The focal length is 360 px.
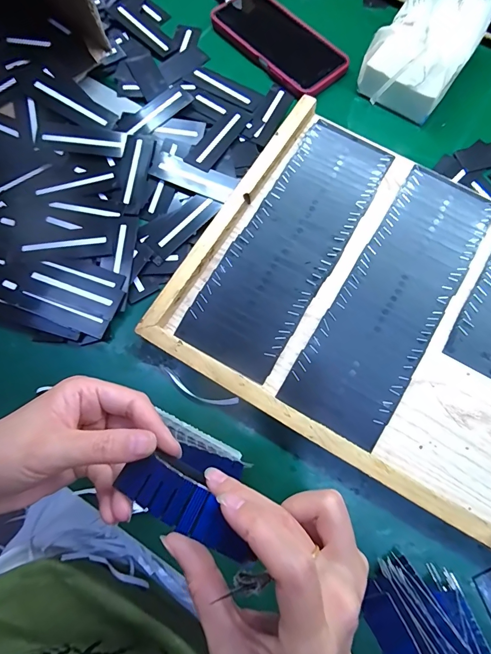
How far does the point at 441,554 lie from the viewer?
28.0cm

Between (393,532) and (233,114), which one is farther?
(233,114)

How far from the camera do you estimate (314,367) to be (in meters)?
0.314

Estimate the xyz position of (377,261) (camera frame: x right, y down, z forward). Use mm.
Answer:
(126, -63, 335)

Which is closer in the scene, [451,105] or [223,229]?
[223,229]

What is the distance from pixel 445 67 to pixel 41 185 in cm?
42.3

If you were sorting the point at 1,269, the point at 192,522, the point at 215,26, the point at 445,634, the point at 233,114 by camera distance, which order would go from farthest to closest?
the point at 215,26
the point at 233,114
the point at 1,269
the point at 445,634
the point at 192,522

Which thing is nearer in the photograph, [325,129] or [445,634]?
[445,634]

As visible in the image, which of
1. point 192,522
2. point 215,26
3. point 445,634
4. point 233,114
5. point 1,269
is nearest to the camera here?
point 192,522

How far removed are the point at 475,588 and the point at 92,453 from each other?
0.303 m

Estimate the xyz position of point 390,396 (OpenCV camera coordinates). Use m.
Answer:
(0.125, 0.060, 0.303)

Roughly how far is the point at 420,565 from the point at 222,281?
0.286 meters

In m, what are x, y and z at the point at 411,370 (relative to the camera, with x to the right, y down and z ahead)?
(0.146, 0.037, 0.309)

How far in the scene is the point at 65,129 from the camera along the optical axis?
389mm

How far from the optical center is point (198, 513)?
202mm

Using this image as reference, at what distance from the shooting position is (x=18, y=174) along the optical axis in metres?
0.388

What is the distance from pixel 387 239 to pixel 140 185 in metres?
0.253

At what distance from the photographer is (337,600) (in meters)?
0.162

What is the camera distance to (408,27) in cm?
34.7

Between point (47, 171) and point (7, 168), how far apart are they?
0.128 ft

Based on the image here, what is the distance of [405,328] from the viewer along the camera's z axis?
31.7 centimetres

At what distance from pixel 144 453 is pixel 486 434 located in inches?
10.95

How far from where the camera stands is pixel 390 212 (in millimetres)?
348
